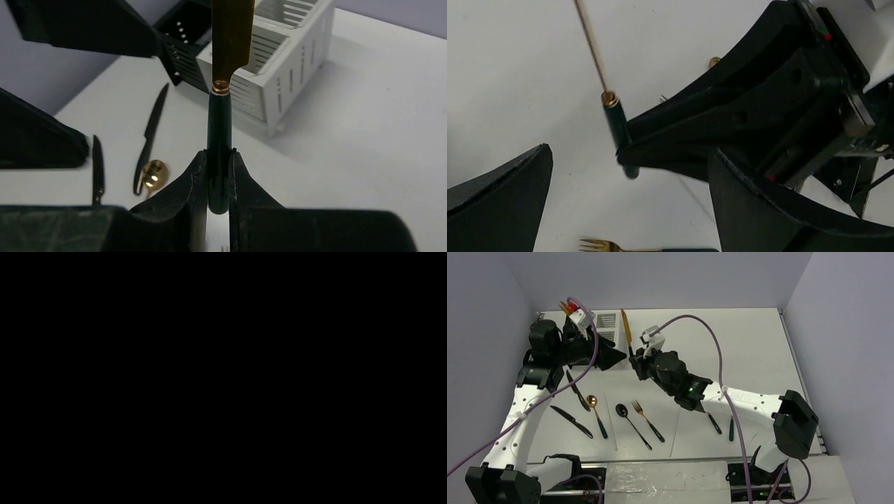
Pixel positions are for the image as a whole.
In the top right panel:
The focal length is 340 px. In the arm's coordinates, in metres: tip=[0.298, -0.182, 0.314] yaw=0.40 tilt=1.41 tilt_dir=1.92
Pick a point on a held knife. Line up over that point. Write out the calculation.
Held knife: pixel (615, 124)
Where the gripper would land: (560, 250)
Gap right in the picture: about -0.001 m
Gap up in the picture: about 0.030 m
Picture right, in the arm's axes = (cos(yaw), sin(yaw)) = (cos(0.40), sin(0.40)) = (0.921, 0.389)
Picture up, in the arm's axes = (-sin(yaw), cos(yaw)) = (-0.389, 0.921)
Move = gap right * picture right + gap up * picture up = -0.001 * (0.921, 0.389) + 0.030 * (-0.389, 0.921) = (-0.013, 0.027) m
New position = tip + move = (0.298, -0.182) + (-0.013, 0.027) = (0.285, -0.155) m
Length of the move = sqrt((-0.013)^2 + 0.027^2) = 0.030 m
Lined up to begin with (within 0.02 m)? 0.030 >= 0.02, so no
